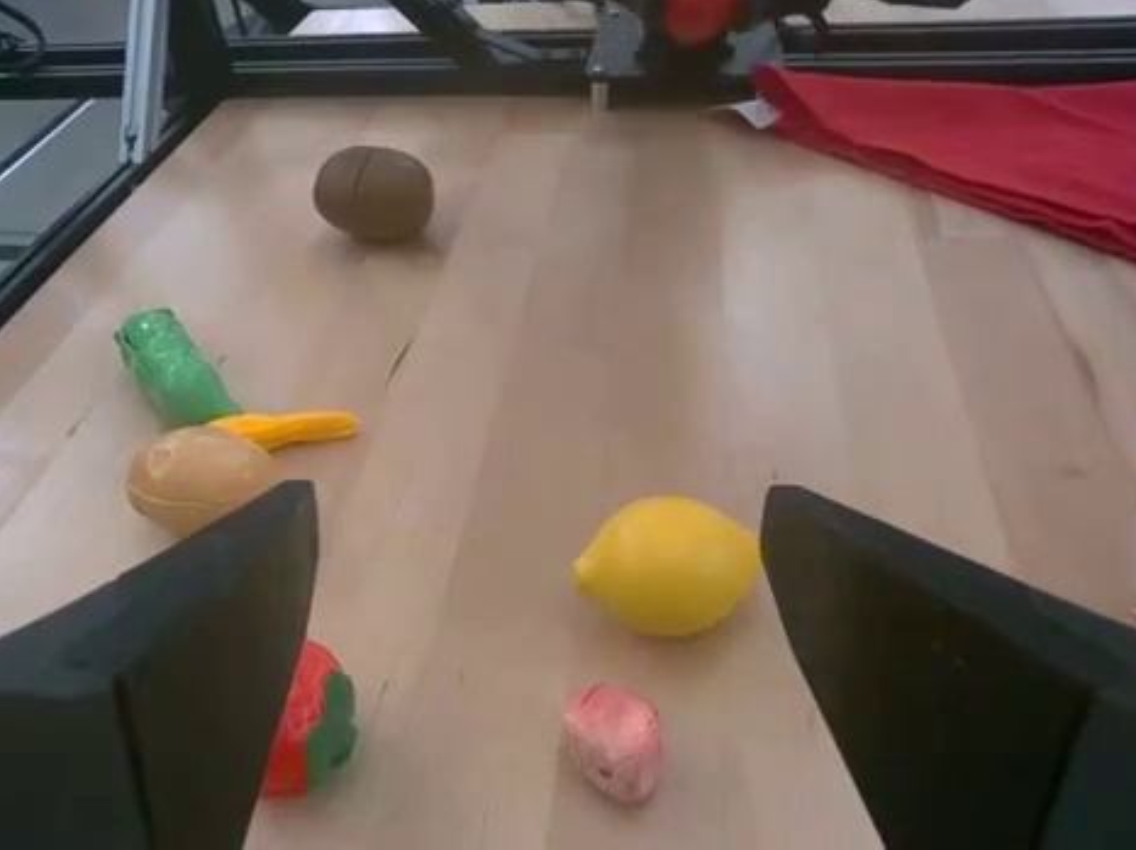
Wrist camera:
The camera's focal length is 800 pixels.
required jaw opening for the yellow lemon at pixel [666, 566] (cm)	5
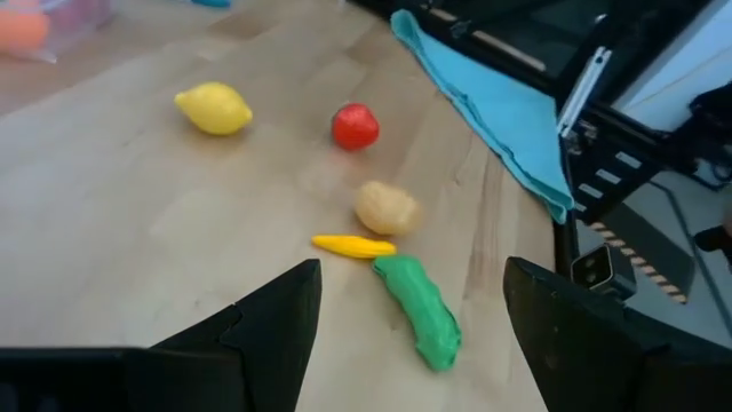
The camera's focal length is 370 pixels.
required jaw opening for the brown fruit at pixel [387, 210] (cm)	4
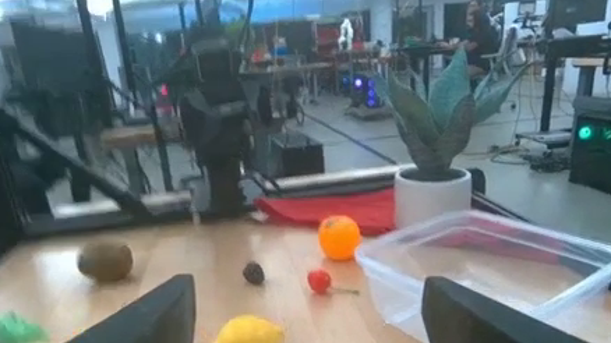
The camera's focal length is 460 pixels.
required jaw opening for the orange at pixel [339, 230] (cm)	5
